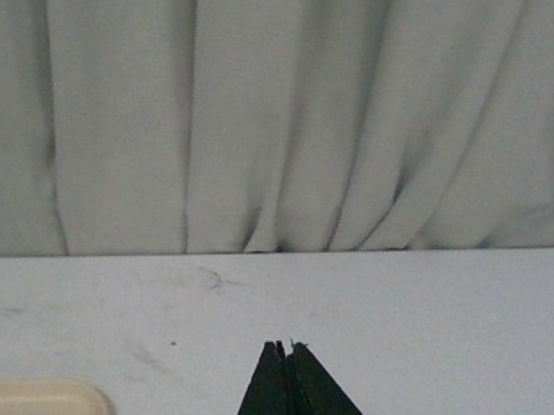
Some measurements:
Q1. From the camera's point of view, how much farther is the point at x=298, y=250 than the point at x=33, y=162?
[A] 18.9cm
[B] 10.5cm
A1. [B] 10.5cm

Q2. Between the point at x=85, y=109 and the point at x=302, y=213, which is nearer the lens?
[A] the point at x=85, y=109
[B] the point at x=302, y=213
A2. [A] the point at x=85, y=109

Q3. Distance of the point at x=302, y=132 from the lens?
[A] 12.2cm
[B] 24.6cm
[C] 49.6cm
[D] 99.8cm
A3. [C] 49.6cm

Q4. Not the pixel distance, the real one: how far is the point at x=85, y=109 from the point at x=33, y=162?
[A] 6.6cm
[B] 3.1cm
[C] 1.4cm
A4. [A] 6.6cm

